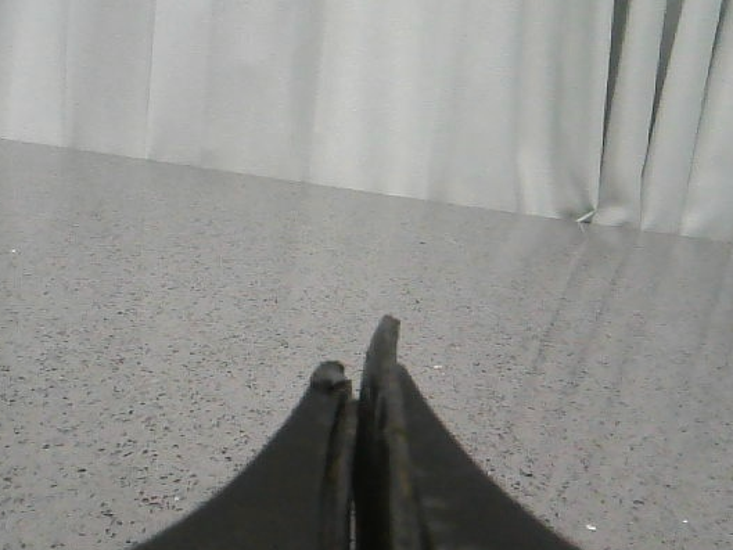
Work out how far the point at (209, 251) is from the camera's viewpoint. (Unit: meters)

Around 0.517 metres

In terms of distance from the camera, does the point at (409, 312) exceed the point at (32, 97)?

No

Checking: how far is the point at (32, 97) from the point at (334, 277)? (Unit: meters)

Around 0.474 metres

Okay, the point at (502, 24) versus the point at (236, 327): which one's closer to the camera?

The point at (236, 327)

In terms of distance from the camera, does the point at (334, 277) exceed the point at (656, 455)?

Yes

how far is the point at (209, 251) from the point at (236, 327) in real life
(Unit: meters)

Around 0.137 metres

